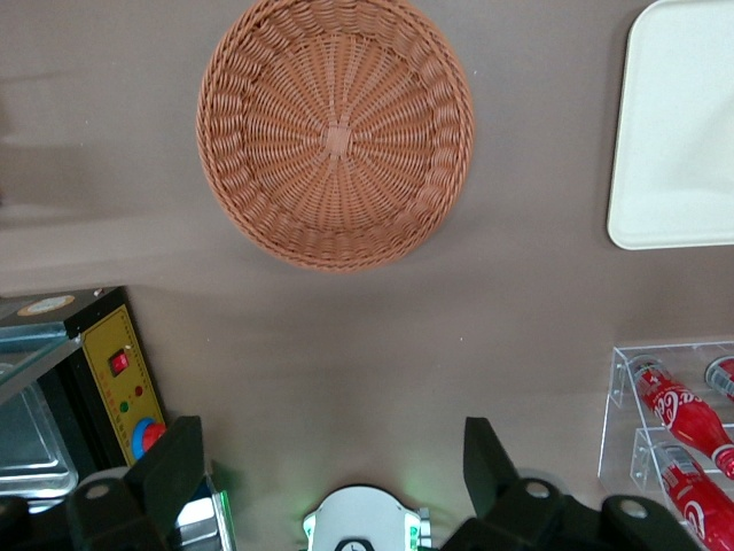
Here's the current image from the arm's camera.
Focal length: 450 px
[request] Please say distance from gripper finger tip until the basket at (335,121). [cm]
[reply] 41.7cm.
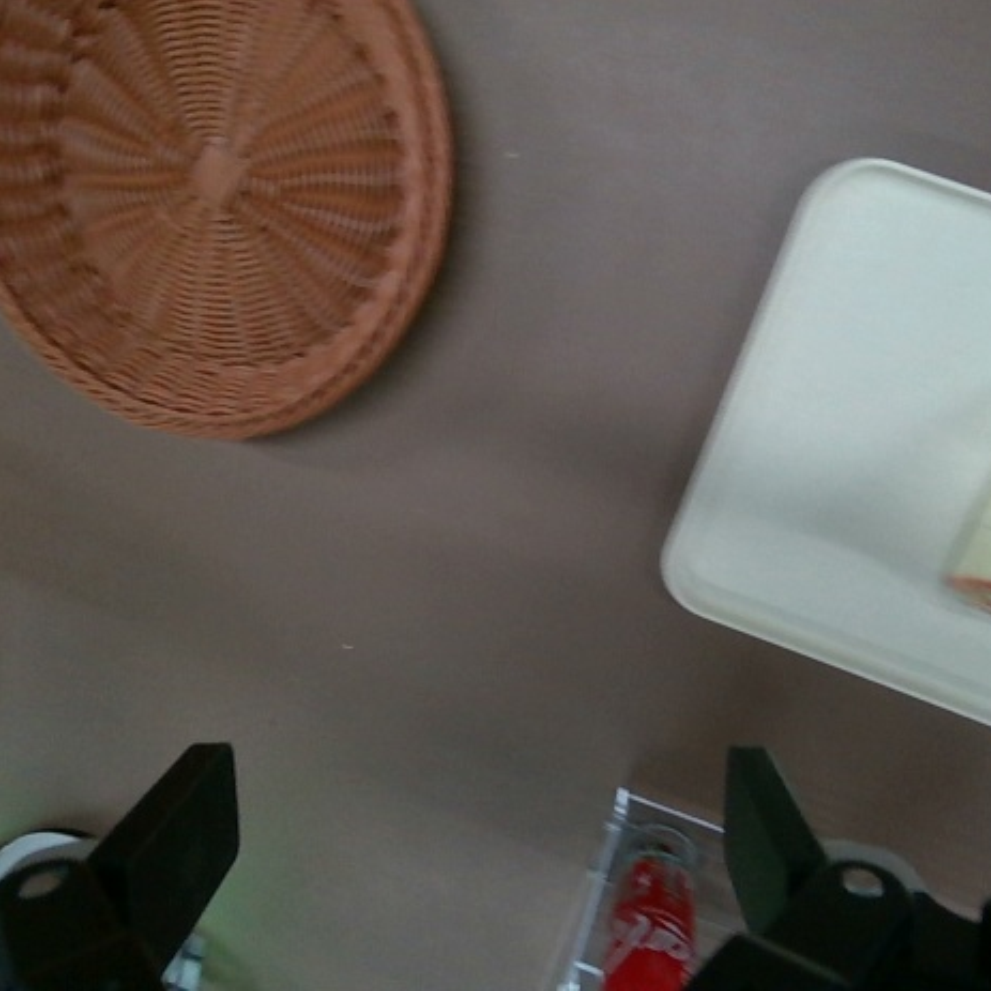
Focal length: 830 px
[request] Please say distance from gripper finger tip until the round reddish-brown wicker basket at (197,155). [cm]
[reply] 44.5cm.
